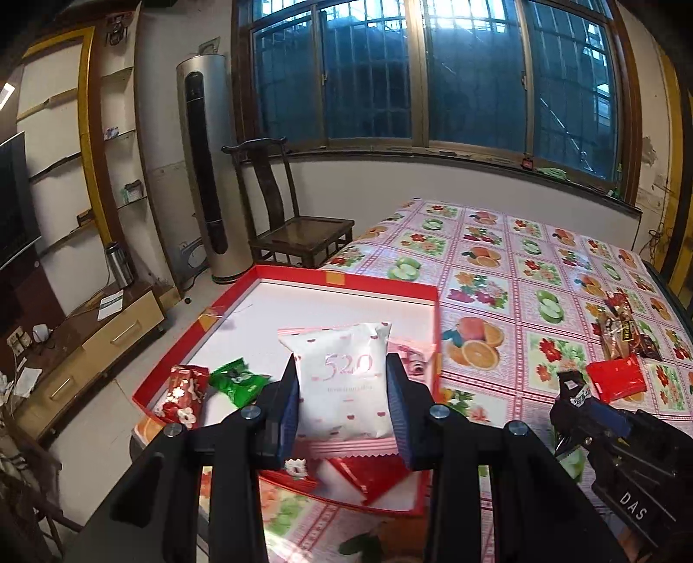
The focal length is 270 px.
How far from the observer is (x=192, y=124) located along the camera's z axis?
4.106ft

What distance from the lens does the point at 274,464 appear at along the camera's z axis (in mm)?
61

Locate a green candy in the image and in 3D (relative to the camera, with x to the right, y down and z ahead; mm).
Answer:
(238, 381), at (-95, 81, 216)

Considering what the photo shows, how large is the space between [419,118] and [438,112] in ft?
0.391

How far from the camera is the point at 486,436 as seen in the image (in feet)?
0.211

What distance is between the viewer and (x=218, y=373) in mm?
227

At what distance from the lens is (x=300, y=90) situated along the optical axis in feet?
4.825

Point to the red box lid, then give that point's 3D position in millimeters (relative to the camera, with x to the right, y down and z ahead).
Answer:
(347, 277), at (3, -17, 352)

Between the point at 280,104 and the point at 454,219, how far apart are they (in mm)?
1732

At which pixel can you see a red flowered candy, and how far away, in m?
(184, 392), 0.193 m

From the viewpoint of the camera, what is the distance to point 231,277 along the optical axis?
6.312 ft

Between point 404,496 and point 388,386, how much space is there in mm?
119

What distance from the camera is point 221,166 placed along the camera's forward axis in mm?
1537

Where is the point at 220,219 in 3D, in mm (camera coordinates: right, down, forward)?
(-866, -497, 1659)

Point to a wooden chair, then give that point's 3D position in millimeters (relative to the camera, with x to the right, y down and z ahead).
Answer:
(299, 225), at (-257, -367, 1459)

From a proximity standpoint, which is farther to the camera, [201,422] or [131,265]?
[131,265]

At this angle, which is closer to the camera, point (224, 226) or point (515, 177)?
point (515, 177)

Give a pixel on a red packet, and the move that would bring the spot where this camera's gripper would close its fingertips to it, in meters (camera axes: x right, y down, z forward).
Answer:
(373, 474), offset (0.019, 0.092, 0.020)

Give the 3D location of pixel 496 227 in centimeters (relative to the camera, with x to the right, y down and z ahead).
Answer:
(38.4, -16.1, 58.7)

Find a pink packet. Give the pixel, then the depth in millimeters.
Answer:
(414,357), 232 millimeters

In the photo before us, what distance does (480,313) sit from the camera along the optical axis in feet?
1.063

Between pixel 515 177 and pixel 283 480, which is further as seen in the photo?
pixel 515 177

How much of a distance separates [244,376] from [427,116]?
1553 mm
